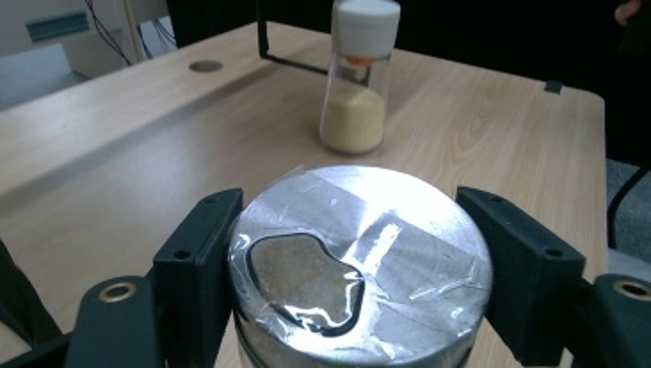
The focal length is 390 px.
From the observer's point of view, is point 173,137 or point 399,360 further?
point 173,137

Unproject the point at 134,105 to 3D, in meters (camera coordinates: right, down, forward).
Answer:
(-0.312, -0.128, 0.619)

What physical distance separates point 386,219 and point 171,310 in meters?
0.05

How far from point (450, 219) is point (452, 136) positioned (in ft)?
1.60

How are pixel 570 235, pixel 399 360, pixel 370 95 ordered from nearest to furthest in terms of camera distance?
pixel 399 360 < pixel 570 235 < pixel 370 95

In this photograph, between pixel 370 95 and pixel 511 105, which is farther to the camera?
pixel 511 105

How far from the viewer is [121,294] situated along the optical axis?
0.220 ft

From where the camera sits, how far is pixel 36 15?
1.38 meters

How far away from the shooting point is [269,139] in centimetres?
55.8

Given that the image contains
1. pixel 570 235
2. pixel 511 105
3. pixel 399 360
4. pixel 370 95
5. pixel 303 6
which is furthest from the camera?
pixel 303 6

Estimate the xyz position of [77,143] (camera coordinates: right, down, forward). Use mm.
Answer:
(-341, -56, 517)

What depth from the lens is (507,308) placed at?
0.265 ft

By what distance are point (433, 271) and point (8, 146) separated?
0.62m

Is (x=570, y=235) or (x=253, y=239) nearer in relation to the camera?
(x=253, y=239)

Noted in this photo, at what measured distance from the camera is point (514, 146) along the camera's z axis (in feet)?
1.74

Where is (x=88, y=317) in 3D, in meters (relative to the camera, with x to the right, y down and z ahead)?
(-0.038, 0.021, 0.059)

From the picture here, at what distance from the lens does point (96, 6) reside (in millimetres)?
1547

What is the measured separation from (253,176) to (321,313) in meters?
0.42

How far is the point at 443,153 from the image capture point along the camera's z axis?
505mm

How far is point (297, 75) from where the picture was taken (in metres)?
0.76

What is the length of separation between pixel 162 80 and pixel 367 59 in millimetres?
438

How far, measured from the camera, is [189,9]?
1592mm

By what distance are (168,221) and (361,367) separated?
383 mm
